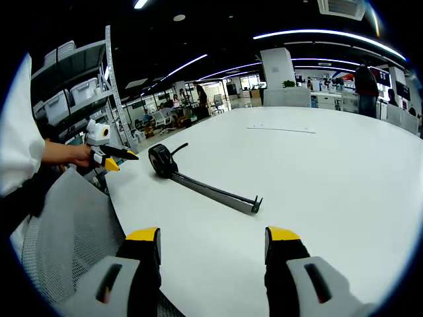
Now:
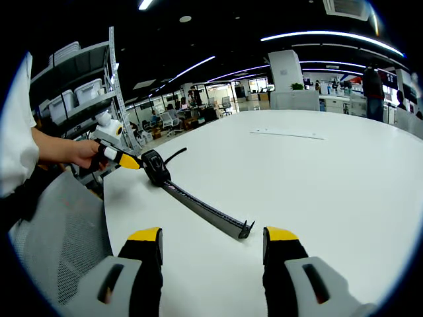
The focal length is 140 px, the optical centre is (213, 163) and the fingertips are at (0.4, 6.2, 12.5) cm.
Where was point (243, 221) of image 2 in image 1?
[253, 199]
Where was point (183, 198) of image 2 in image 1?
[194, 186]
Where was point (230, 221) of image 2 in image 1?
[242, 201]
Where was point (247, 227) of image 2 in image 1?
[257, 204]
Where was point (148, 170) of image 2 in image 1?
[156, 162]
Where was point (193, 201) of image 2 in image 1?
[205, 188]
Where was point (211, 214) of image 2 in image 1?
[224, 197]
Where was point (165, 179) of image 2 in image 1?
[173, 171]
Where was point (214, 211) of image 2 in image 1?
[227, 195]
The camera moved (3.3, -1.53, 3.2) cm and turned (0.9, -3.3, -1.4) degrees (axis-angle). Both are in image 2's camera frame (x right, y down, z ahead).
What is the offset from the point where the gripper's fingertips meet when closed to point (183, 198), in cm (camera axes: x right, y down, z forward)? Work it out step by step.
In image 1: (194, 186)
Lens distortion: small
Corrected for the turn = (194, 186) rotated by (-0.9, 3.3, 1.4) degrees = (202, 188)
Disparity in x = 202 - 183 = 19 px
Pixels from centre = 202 - 213 = -11 px
Depth = (focal length * move right - pixels from centre * move ahead) / disparity = (140 * 3.3 - (-11) * 3.2) / 19 = (462 - (-35.2)) / 19 = 497.2 / 19 = 26.2 cm
Right of the camera ≈ -5.9 cm
Down from the camera ≈ 6.8 cm
From the fingertips = (right, down, depth) - fingertips = (-5.9, 6.8, 26.2) - (0.4, 6.2, 12.5) = (-6.3, 0.6, 13.7) cm
Between the fingers? no
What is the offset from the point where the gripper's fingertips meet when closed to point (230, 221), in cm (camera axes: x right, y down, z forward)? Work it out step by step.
In image 1: (242, 201)
Lens distortion: small
Corrected for the turn = (242, 201) rotated by (-0.9, 3.3, 1.4) degrees = (250, 205)
Disparity in x = 250 - 230 = 20 px
Pixels from centre = 250 - 213 = 37 px
Depth = (focal length * move right - pixels from centre * move ahead) / disparity = (140 * 3.3 - 37 * 3.2) / 20 = (462 - 118.4) / 20 = 343.6 / 20 = 17.2 cm
Right of the camera ≈ 2.2 cm
Down from the camera ≈ 7.6 cm
From the fingertips = (right, down, depth) - fingertips = (2.2, 7.6, 17.2) - (0.4, 6.2, 12.5) = (1.8, 1.4, 4.7) cm
Between the fingers? no
